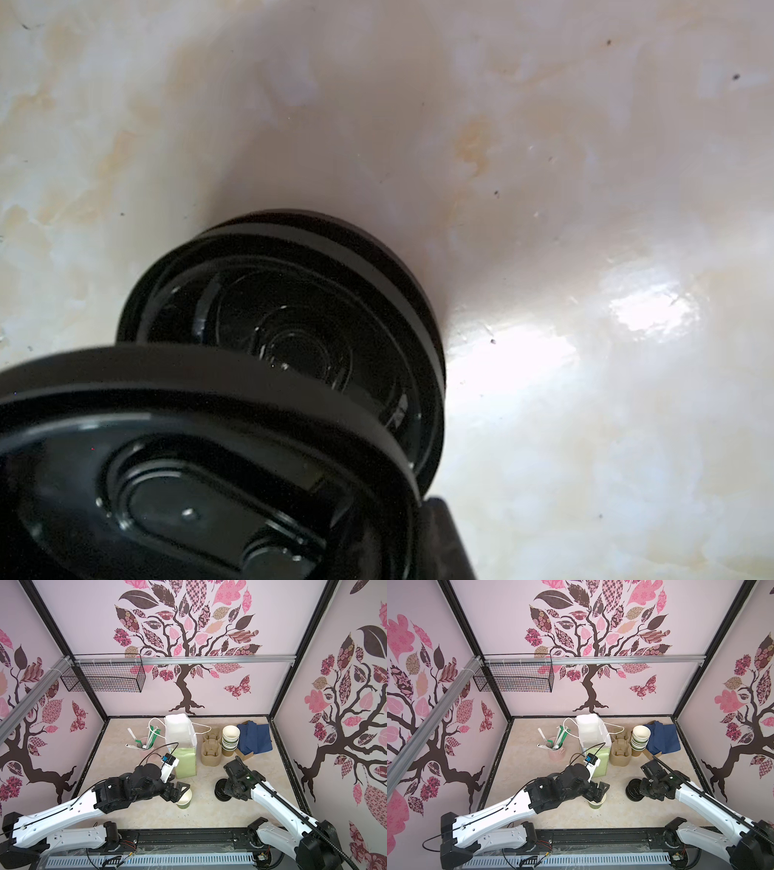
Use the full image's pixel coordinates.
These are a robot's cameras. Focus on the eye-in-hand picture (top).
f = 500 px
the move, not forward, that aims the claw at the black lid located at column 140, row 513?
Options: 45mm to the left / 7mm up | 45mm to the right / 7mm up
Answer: 45mm to the left / 7mm up
